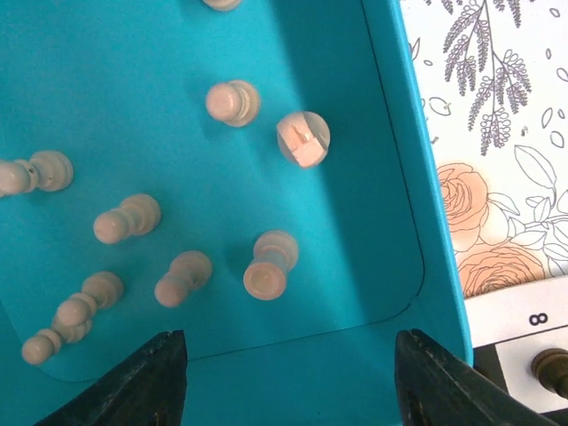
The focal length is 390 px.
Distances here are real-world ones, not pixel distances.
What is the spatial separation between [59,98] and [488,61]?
0.158 m

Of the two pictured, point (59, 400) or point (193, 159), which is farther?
point (59, 400)

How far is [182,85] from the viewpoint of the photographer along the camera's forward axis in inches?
5.55

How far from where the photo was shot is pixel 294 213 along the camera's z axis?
0.148 m

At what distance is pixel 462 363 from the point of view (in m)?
0.071

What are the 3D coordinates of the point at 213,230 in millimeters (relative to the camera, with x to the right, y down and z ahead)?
(-28, 7, 154)

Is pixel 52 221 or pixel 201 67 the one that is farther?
pixel 52 221

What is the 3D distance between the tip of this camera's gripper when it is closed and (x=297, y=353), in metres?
0.066

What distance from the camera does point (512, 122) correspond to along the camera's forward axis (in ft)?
0.440

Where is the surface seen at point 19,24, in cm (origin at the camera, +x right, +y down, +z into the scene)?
(-9.9, -7.1, 14.2)

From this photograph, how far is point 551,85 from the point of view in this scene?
13.0cm

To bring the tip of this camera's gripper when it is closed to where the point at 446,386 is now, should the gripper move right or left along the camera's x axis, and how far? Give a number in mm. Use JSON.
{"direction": "right", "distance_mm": 26}

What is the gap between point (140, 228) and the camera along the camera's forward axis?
0.476 ft

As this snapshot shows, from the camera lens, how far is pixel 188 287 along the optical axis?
0.451ft

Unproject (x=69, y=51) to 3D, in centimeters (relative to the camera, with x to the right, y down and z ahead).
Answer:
(-8.1, -6.1, 14.2)

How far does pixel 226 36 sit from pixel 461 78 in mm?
84

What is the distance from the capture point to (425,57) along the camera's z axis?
0.132 m

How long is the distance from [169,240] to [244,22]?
0.088m

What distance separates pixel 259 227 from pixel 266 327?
4.4 cm

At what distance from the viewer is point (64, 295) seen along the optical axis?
16.9cm

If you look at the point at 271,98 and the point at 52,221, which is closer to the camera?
the point at 271,98

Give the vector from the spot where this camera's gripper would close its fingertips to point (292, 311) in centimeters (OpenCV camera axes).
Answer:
(0.2, 0.6, 6.3)

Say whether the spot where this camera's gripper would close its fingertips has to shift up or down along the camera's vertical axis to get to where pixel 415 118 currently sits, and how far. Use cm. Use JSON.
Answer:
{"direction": "up", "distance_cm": 5.4}

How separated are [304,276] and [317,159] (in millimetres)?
62
